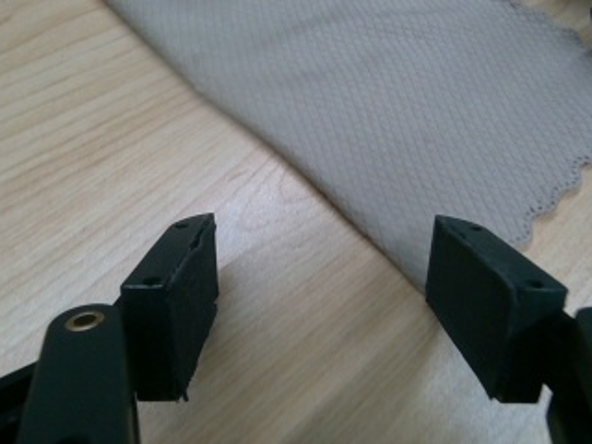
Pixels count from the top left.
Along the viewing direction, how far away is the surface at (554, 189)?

About 127 millimetres

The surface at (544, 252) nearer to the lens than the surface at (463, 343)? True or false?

False

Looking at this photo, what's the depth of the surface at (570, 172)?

About 130 millimetres

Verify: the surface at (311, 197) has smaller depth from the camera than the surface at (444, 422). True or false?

False

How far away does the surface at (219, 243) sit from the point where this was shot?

About 114 millimetres

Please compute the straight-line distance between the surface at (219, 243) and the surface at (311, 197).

About 31 millimetres

